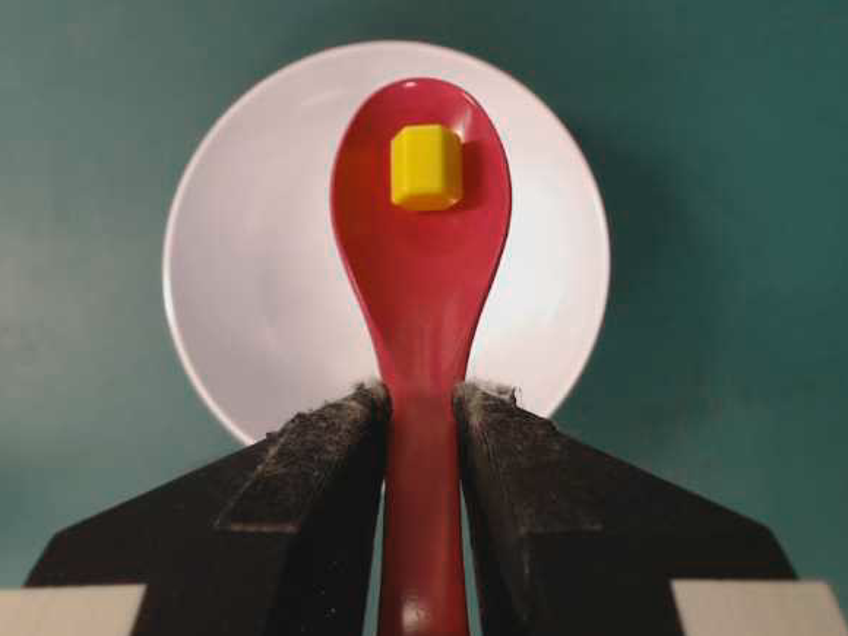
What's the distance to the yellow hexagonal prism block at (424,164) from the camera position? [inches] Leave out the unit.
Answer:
6.0
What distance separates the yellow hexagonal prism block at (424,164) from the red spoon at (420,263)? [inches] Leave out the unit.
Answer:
0.6
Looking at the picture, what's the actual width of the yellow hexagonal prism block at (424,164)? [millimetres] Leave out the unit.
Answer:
12
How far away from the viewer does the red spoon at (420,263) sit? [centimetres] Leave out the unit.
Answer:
15.5
